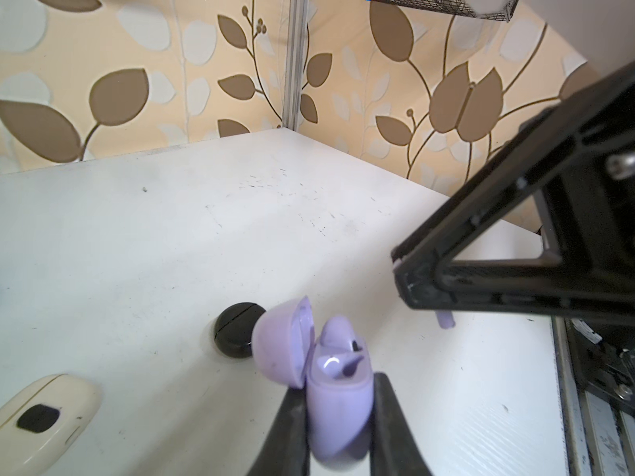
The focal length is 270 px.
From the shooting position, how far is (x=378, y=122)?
0.70 metres

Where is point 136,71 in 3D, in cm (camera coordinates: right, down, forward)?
(-31.6, -27.5, 50.2)

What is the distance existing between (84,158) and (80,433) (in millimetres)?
465

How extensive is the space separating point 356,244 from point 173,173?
338mm

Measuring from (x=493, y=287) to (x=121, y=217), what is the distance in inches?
16.64

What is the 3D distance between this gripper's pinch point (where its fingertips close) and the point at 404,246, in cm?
5.6

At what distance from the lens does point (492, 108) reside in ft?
1.76

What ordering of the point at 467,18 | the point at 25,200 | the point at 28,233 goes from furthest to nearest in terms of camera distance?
the point at 467,18, the point at 25,200, the point at 28,233

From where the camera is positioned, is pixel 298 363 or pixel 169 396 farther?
pixel 169 396

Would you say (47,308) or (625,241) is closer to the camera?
(625,241)

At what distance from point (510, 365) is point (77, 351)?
1.299ft

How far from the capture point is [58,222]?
0.35 meters

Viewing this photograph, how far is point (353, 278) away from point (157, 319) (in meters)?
0.21

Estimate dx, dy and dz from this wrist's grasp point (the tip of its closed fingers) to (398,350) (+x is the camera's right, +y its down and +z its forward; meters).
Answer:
(0.074, 0.055, 0.167)

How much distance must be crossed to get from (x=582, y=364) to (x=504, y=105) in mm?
477

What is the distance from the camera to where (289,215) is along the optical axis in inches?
16.76

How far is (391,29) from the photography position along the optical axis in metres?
0.60

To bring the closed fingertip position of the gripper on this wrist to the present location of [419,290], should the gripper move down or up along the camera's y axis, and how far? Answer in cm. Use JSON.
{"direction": "up", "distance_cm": 3.4}

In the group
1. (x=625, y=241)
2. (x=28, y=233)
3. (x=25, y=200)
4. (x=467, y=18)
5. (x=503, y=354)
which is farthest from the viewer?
(x=467, y=18)

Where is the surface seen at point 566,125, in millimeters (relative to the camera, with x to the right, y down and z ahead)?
(65, -27, 63)

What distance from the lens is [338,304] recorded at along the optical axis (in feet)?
0.98

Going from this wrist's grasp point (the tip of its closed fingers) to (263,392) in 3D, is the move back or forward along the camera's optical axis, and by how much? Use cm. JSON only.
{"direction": "forward", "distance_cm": 12.5}

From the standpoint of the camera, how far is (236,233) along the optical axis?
374 millimetres

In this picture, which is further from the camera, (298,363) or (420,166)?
(420,166)

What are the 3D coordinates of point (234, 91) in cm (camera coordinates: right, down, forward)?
(-19.6, -33.2, 66.3)

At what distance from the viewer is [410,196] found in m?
0.55

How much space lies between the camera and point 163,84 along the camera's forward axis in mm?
543
